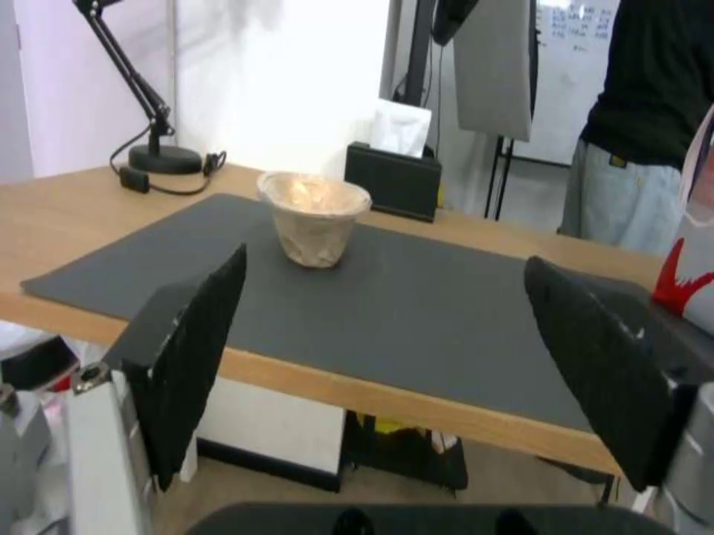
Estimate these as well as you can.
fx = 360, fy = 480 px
If I'm looking through this camera, how far away is the spot at (x=151, y=338)?
Options: 85 mm | 47 mm
Answer: 85 mm
Find the depth of the spot at (x=518, y=60).
Options: 1698 mm | 776 mm
Answer: 1698 mm
Depth to the spot at (x=201, y=193), please.
Options: 670 mm | 361 mm
Answer: 670 mm
depth from camera for the bowl at (x=313, y=216)
Options: 743 mm | 397 mm
Answer: 397 mm
